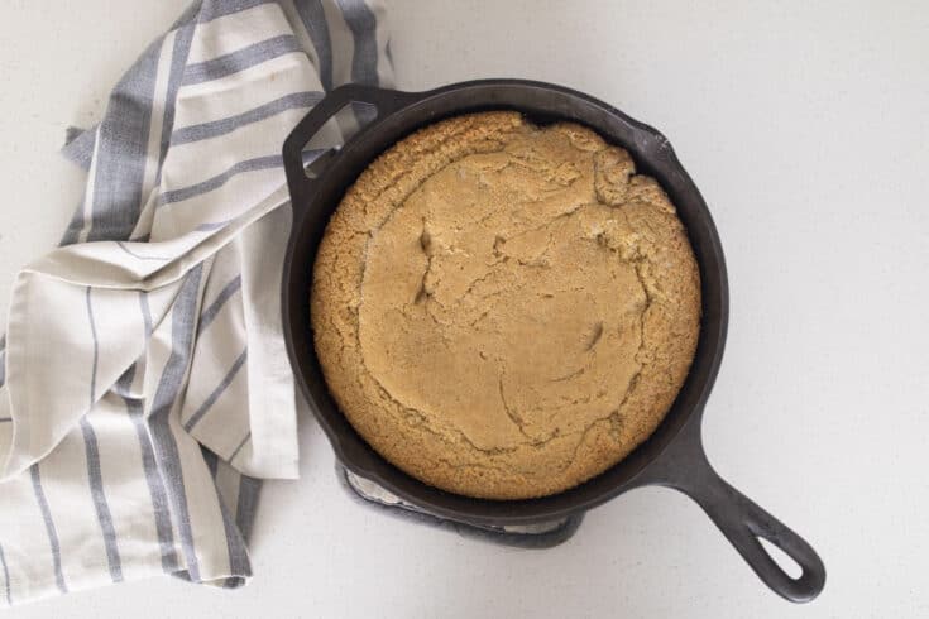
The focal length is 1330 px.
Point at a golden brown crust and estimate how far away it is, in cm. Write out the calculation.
Pixel: (504, 305)
Edge pixels: (315, 267), (694, 346)
Span in pixels = sqrt((694 - 315)**2 + (346 - 267)**2) = 387 px
True span ~ 25.0 cm
Distance from the camera = focal length * true span / span in pixels = 1330 * 25.0 / 387 = 85.9 cm
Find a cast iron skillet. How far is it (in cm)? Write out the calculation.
Pixel: (684, 413)
Edge pixels: (316, 106), (817, 591)
Span in pixels = sqrt((817 - 316)**2 + (591 - 106)**2) = 697 px
True span ~ 44.5 cm
Distance from the camera = focal length * true span / span in pixels = 1330 * 44.5 / 697 = 84.9 cm
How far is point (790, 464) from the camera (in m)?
0.973
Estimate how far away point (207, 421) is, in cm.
94.7
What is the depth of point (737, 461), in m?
0.971
